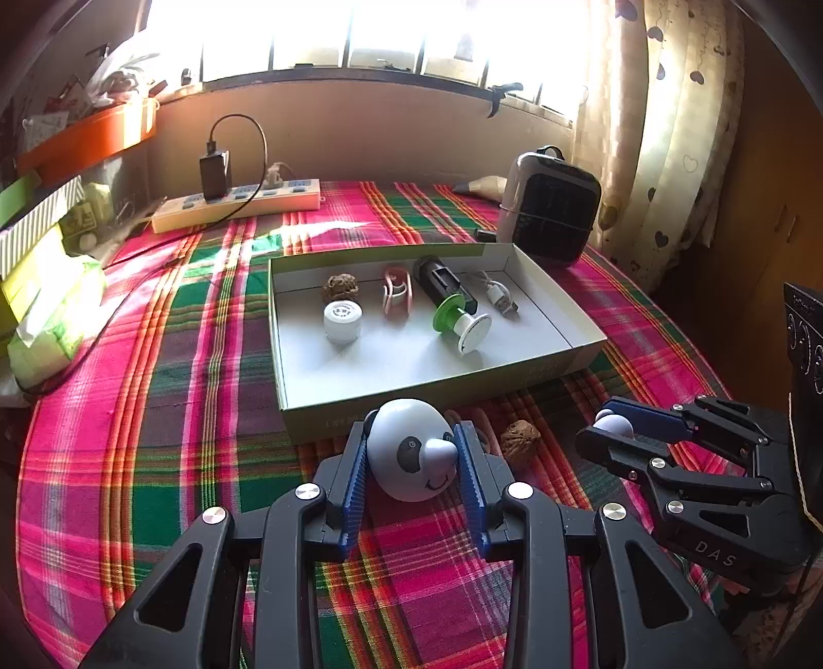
If the white cap at [344, 314] and the walnut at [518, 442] got mixed up and traded places, where would the walnut sit relative to the white cap at [344, 314] afterward, left or right?
1. left
2. right
1.

Sweeping your eyes right to left across the picture, which one do you see second, the white cap at [344, 314] or the walnut?
1. the walnut
2. the white cap
2.

